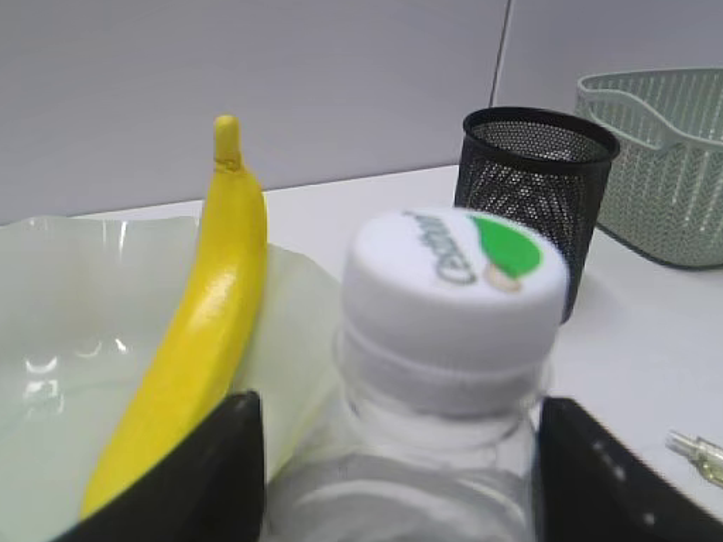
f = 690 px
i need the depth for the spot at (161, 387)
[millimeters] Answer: 264
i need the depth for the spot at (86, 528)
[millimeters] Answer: 79
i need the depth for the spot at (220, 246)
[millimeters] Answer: 303
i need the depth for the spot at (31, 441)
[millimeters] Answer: 285
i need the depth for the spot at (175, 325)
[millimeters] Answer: 286
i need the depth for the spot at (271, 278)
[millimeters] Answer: 315
